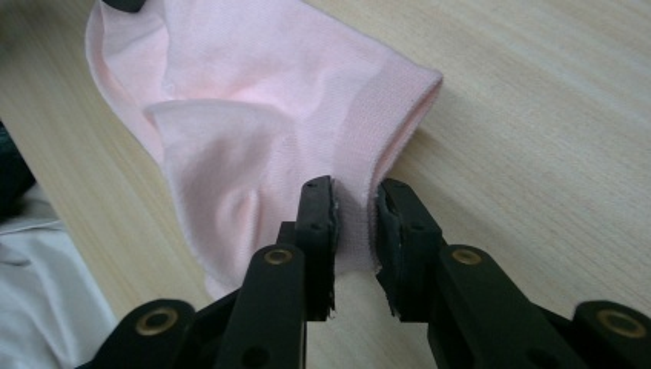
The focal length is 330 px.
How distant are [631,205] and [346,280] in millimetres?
93

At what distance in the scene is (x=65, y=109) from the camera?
0.18m

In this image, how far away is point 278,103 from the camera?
0.12 metres

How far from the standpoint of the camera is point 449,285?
64 mm

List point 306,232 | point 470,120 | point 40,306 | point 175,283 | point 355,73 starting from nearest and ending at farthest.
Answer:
point 306,232, point 355,73, point 470,120, point 175,283, point 40,306

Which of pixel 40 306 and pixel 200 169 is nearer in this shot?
pixel 200 169

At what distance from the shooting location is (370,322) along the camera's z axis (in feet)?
0.39

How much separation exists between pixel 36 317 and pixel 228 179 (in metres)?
0.18

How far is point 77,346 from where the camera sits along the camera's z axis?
0.19 meters

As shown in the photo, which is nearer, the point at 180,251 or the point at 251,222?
the point at 251,222

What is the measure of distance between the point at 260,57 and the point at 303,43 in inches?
0.72

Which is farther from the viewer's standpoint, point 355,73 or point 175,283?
point 175,283

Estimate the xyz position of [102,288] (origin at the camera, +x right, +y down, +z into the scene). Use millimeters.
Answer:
(-105, 49, 156)

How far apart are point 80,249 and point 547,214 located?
202 millimetres

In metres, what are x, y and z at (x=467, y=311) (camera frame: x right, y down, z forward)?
(0.024, 0.021, 0.056)

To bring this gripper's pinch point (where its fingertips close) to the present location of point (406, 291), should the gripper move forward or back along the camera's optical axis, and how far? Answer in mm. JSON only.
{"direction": "back", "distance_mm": 38}

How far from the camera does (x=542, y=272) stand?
105 millimetres

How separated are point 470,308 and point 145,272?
0.468ft

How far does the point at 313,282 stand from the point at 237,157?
5.6 centimetres

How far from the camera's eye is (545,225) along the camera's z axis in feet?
0.35

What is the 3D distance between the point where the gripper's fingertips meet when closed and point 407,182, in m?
0.02

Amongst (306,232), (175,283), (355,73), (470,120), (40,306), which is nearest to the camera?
(306,232)

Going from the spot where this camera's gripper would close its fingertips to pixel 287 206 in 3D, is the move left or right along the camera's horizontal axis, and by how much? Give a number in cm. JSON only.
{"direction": "left", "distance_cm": 2.1}

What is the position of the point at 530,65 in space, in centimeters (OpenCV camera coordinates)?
(7.2, -4.1, 11.6)

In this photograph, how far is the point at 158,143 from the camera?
152 mm

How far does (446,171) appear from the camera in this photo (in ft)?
0.39

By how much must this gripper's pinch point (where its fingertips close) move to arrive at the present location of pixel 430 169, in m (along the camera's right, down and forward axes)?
(0.029, -0.012, 0.008)
